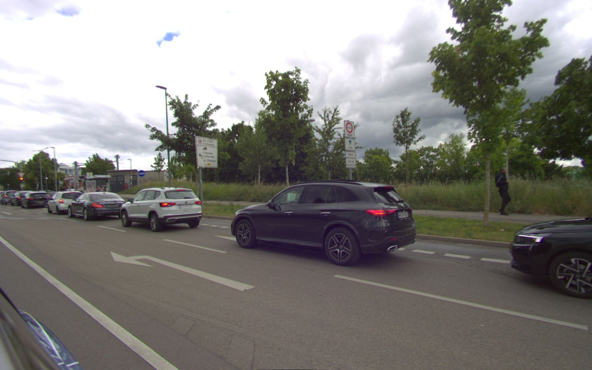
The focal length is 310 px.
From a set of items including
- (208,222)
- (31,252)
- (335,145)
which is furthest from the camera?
(335,145)

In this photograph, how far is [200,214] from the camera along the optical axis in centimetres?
1181

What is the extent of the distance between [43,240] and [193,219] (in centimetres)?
461

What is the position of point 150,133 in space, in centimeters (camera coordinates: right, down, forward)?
(-877, -302, 1913)

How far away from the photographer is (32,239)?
10.2 meters

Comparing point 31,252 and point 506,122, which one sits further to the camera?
point 506,122

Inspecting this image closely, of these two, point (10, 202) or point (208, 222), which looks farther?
point (10, 202)

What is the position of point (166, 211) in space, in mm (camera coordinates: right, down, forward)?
(-4436, 947, 10929)

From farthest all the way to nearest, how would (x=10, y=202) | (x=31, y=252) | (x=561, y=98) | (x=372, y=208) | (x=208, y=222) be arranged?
(x=10, y=202) > (x=561, y=98) > (x=208, y=222) > (x=31, y=252) > (x=372, y=208)

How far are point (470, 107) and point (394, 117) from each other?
27.9 feet

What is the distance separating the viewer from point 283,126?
14.1 meters

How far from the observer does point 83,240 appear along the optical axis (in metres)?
9.68

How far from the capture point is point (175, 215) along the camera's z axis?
11065mm

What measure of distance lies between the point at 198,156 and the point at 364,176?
39.6 meters

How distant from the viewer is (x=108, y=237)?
34.4 ft

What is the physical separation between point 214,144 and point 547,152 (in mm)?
19159

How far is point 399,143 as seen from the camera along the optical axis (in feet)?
61.2

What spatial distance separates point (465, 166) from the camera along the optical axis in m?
73.6

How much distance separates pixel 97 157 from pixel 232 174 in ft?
108

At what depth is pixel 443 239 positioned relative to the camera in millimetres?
8326

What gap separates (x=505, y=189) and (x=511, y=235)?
5258 mm

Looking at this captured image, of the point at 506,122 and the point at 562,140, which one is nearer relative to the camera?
the point at 506,122

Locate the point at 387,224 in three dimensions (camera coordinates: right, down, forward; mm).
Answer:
(1730, 720, 5547)
